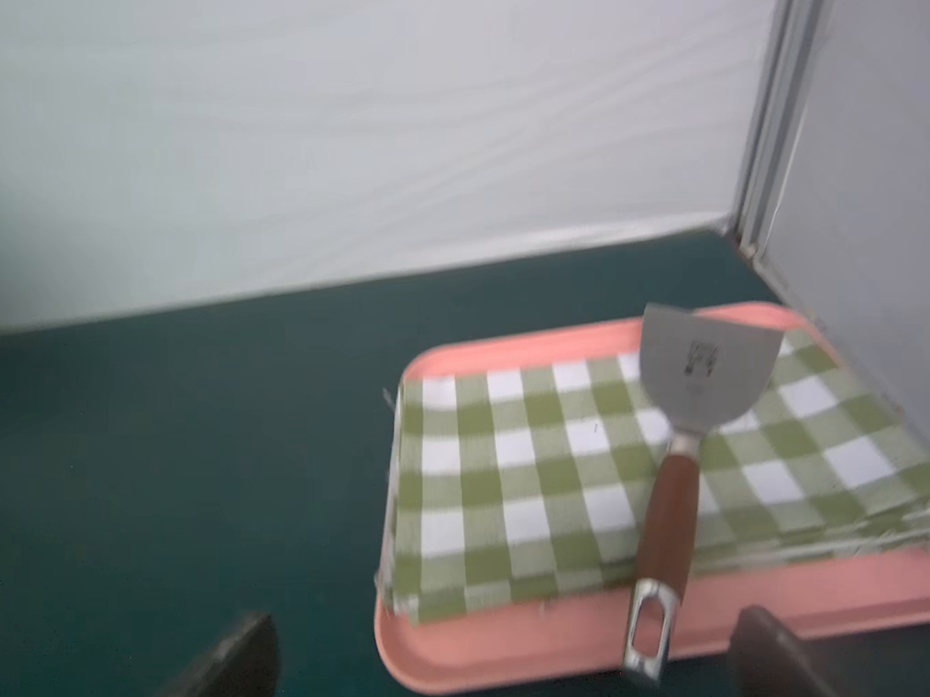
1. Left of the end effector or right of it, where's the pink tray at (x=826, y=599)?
For the pink tray at (x=826, y=599), it's right.
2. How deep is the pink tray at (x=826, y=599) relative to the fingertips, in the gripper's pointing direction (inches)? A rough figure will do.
It's 4 in.
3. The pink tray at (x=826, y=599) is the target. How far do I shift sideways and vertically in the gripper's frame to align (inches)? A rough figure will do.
The gripper should go 6 in to the right and 4 in down.
